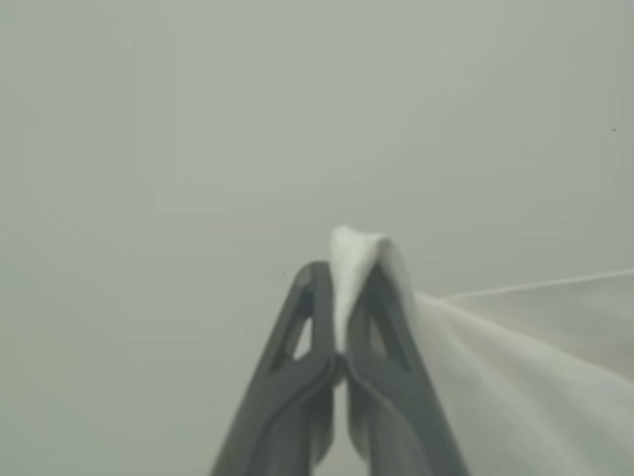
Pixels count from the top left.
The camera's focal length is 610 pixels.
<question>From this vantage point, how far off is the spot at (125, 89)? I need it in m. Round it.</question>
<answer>0.47 m</answer>
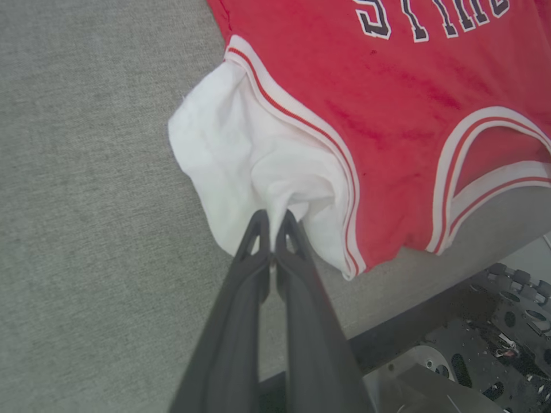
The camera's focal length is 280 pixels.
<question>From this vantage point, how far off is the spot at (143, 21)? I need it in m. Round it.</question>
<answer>0.16 m</answer>
